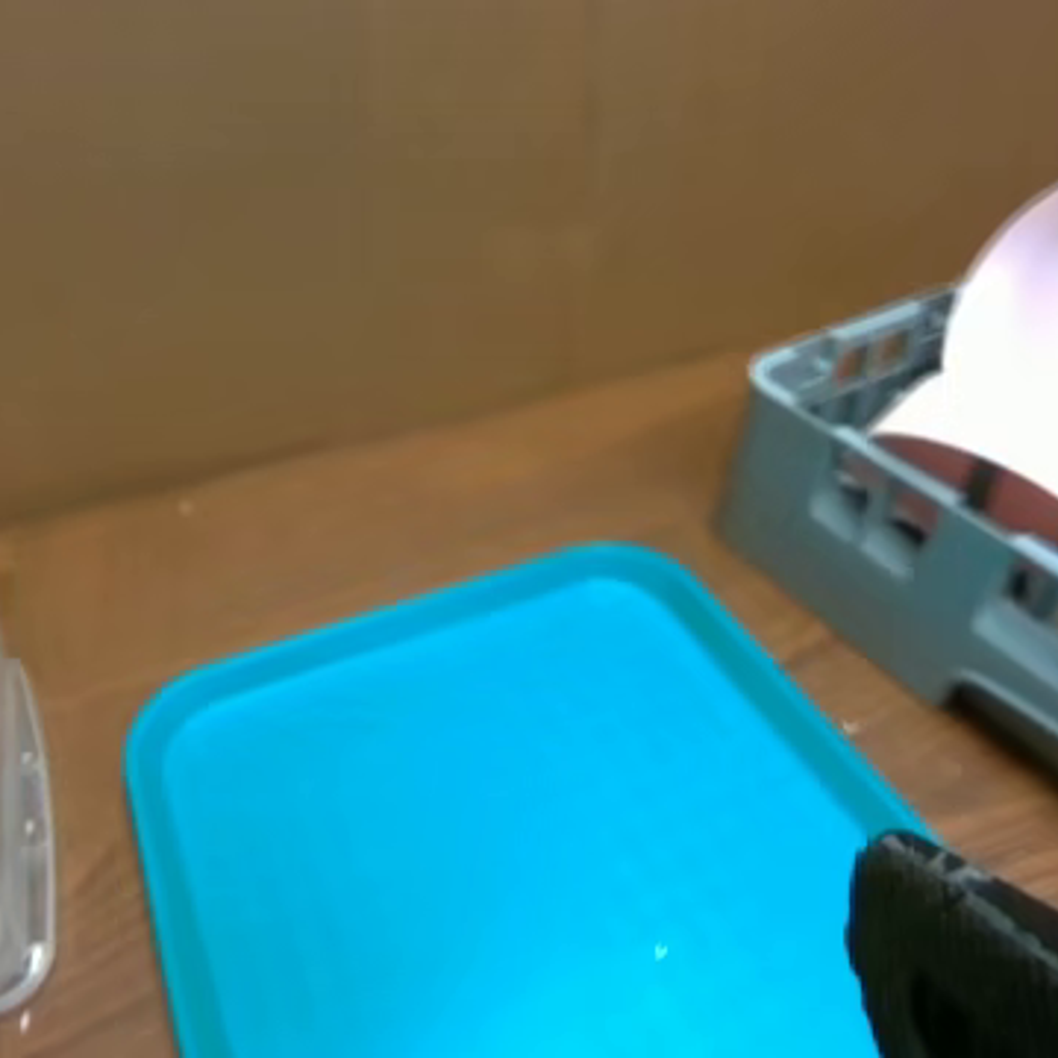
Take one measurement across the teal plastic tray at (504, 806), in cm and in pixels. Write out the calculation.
Real size ≈ 33.3 cm
Opposite edges: (133, 802), (897, 802)
Apparent size = 897 − 133 = 764 px
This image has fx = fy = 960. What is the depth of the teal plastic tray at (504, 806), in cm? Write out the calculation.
Depth = focal length × real size ÷ apparent size = 960 × 33.3 ÷ 764 = 41.8 cm
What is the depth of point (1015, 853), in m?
0.40
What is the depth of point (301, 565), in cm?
56.3
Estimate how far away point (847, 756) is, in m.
0.42
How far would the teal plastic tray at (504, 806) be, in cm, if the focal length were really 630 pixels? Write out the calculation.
Depth = focal length × real size ÷ apparent size = 630 × 33.3 ÷ 764 = 27.5 cm
